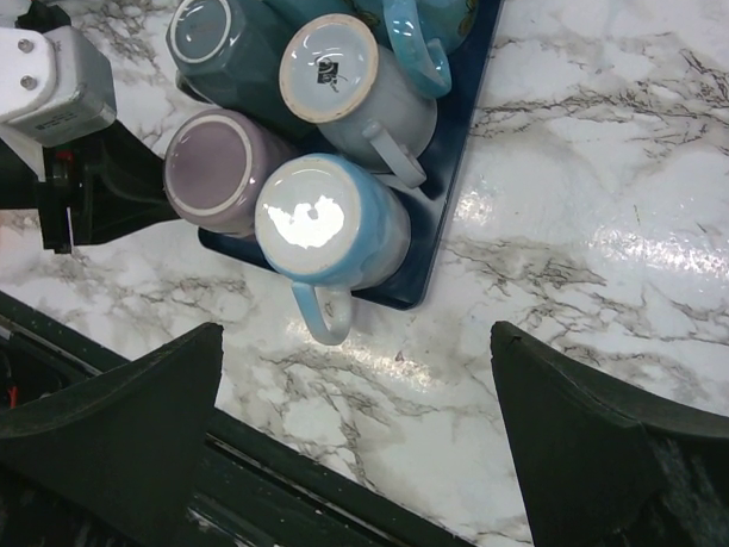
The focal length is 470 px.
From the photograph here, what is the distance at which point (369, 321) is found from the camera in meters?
0.370

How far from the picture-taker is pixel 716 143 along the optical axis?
11.09 inches

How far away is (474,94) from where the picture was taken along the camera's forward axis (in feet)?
1.095

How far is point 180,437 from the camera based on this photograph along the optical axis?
117 mm

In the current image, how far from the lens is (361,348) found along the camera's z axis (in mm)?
372

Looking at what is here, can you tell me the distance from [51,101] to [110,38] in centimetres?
35.4

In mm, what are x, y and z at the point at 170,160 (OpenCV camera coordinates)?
(-136, -80, 331)

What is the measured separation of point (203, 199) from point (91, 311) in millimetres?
263

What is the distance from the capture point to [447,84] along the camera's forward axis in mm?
312

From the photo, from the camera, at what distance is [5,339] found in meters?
0.545

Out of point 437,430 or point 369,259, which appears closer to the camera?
point 369,259

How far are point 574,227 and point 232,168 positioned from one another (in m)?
0.234

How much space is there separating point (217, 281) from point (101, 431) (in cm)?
35.5

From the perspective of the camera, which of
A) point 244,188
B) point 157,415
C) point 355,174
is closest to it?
point 157,415

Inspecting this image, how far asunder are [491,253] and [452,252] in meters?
0.029

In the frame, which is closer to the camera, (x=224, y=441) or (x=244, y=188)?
(x=244, y=188)

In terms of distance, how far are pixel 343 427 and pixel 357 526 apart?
0.261 feet

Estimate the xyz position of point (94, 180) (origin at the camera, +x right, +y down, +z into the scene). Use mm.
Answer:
(-158, -54, 274)

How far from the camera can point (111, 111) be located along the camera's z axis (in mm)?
231

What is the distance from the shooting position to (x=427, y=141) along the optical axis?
1.133ft

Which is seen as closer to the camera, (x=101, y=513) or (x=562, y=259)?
(x=101, y=513)

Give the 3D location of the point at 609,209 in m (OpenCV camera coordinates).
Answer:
(0.162, -0.043, 0.304)

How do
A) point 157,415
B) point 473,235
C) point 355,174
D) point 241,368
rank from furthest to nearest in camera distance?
point 241,368
point 473,235
point 355,174
point 157,415
